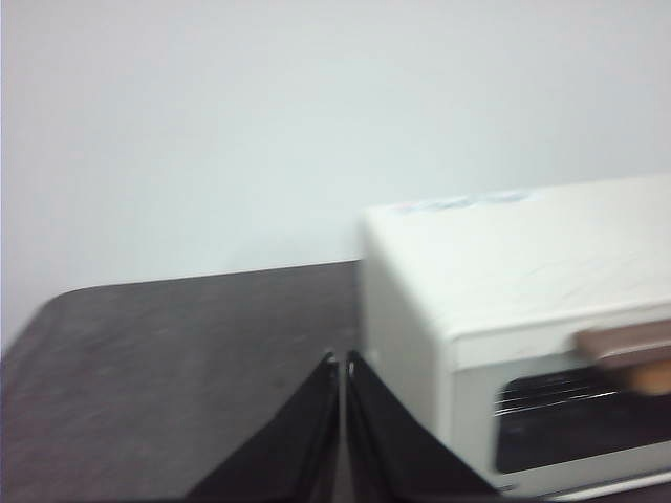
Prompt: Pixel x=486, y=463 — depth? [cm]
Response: About 33.2 cm

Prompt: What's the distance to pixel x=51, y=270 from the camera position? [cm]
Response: About 74.4 cm

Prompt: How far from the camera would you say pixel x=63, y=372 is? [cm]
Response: About 57.8 cm

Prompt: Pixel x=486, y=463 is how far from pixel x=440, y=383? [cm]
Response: About 9.0 cm

